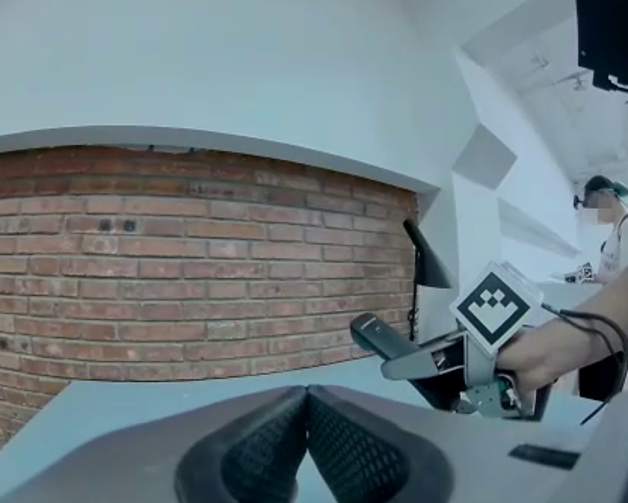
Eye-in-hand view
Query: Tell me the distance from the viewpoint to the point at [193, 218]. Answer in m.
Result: 0.602 meters
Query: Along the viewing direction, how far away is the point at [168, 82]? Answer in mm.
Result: 467 millimeters
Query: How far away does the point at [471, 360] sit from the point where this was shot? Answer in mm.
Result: 184 millimeters
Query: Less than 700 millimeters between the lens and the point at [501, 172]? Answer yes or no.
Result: no
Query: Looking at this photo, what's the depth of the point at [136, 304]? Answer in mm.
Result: 511 millimeters
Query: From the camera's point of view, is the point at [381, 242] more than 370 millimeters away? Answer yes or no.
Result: yes
